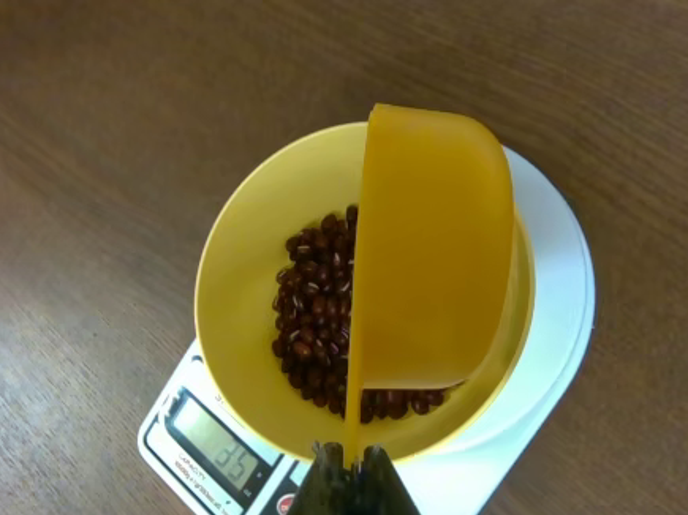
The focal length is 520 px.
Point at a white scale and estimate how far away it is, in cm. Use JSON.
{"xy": [228, 474], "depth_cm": 24.0}
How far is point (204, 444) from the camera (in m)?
0.25
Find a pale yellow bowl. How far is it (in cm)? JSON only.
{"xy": [302, 187], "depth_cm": 20.9}
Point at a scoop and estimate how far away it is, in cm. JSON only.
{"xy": [435, 223], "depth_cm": 10.3}
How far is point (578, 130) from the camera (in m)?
0.25
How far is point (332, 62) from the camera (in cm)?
30.1
